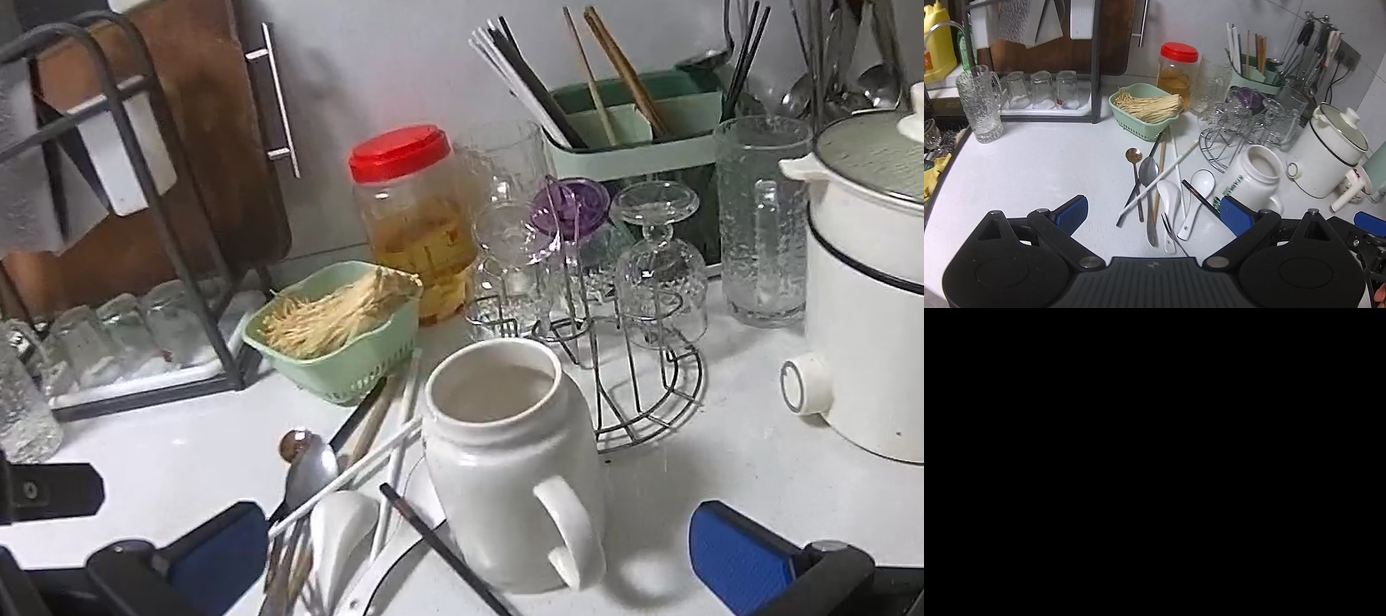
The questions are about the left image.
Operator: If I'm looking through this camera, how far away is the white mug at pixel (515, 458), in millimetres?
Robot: 295 millimetres.
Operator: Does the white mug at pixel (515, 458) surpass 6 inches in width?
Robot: Nope.
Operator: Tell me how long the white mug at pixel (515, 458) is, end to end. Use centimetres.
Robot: 14 centimetres.
